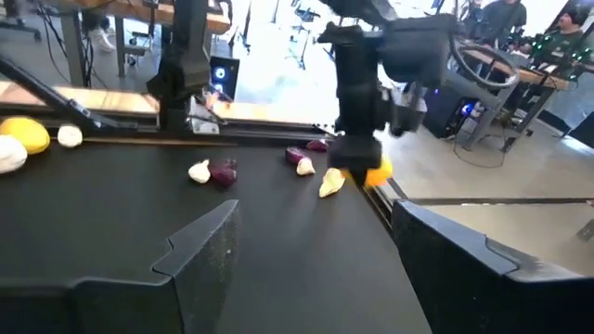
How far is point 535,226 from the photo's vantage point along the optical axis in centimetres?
225.9

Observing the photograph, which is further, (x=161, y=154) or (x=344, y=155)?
(x=161, y=154)

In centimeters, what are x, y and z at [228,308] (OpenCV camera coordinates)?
(-7.7, 16.5, 35.1)

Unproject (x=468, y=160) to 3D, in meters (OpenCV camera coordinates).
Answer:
(1.657, -0.063, 2.869)

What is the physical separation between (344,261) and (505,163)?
10.768 feet

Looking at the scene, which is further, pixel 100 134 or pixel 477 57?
pixel 477 57

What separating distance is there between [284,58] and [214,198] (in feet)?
11.453

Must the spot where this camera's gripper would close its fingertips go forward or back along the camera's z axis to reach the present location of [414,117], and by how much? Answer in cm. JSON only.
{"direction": "forward", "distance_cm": 26.2}

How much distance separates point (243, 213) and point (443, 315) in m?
0.416

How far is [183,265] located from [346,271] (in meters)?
0.409

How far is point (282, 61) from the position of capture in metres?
3.589

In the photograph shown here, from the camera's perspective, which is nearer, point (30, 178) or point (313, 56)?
point (30, 178)

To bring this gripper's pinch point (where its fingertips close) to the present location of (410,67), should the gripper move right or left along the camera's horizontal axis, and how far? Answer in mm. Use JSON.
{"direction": "right", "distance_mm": 119}

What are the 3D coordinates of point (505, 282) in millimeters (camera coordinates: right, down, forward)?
(41, 23, 58)

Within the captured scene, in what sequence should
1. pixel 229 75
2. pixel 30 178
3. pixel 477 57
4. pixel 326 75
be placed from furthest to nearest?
1. pixel 326 75
2. pixel 477 57
3. pixel 229 75
4. pixel 30 178

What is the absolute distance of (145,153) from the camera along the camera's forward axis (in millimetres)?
529

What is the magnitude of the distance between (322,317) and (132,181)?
0.345 meters

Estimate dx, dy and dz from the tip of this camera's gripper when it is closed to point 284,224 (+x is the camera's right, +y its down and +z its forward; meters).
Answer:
(-0.027, 0.072, 0.370)

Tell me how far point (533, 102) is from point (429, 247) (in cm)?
404.4

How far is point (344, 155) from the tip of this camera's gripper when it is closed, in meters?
0.292

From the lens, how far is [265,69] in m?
3.280

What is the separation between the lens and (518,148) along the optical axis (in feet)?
11.277

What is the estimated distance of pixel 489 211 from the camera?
2255mm

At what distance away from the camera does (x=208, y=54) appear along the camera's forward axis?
529 millimetres

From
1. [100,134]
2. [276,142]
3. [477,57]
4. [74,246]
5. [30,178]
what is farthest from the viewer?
[477,57]

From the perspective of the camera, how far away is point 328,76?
3591 mm

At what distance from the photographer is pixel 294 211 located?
1.670 ft
